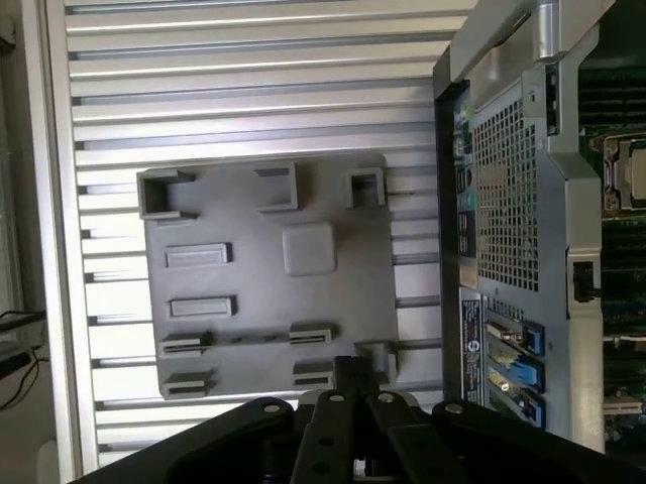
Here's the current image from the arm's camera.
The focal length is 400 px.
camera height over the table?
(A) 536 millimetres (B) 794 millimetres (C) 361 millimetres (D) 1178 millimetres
(C)
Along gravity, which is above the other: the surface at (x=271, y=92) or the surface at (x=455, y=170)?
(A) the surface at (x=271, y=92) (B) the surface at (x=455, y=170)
(B)
